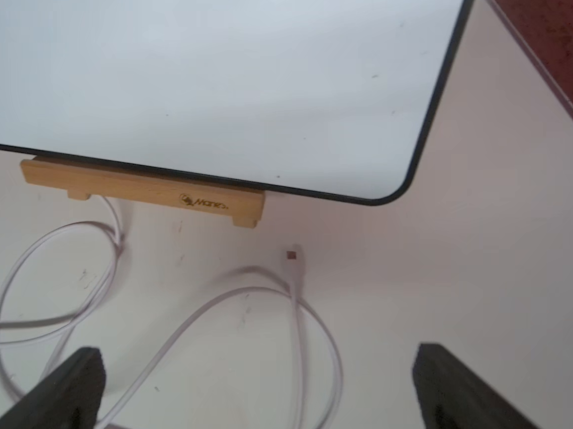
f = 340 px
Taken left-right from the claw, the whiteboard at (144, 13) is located 6.8 cm left.
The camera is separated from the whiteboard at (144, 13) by 20.3 cm.
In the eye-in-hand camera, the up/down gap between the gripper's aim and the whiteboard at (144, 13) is 8.0 cm up.
